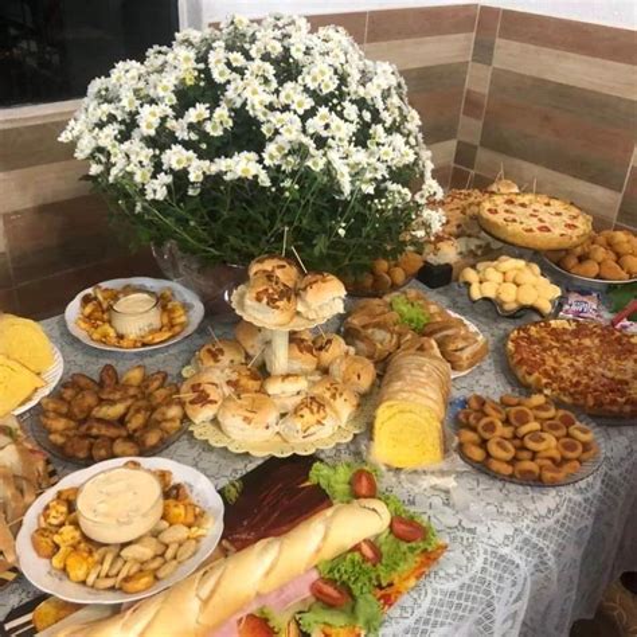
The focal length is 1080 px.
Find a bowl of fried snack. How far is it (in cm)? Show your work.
Position in the image: (131, 558)
Edges: (20, 561), (222, 504)
Size in pixels = sqrt((222 - 20)^2 + (561 - 504)^2) = 210 px
True size: about 26.7 cm
Distance = focal length * true size / size in pixels = 1080 * 26.7 / 210 = 137.3 cm
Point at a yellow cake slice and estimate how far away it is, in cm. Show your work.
Position in the image: (406, 436)
Edges: (375, 418), (444, 454)
Size in pixels = sqrt((444 - 375)^2 + (454 - 418)^2) = 78 px
True size: about 11.1 cm
Distance = focal length * true size / size in pixels = 1080 * 11.1 / 78 = 153.7 cm
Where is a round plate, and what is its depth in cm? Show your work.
Position in the image: (94, 596)
Edges: (22, 569), (221, 499)
Size in pixels = sqrt((221 - 22)^2 + (569 - 499)^2) = 211 px
True size: about 26.4 cm
Distance = focal length * true size / size in pixels = 1080 * 26.4 / 211 = 135.1 cm
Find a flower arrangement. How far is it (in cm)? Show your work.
Position in the image: (260, 145)
Edges: (74, 118), (429, 172)
Size in pixels = sqrt((429 - 74)^2 + (172 - 118)^2) = 359 px
True size: about 52.5 cm
Distance = focal length * true size / size in pixels = 1080 * 52.5 / 359 = 157.9 cm
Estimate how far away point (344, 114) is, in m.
1.573
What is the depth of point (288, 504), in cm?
147.0
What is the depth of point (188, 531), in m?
1.397
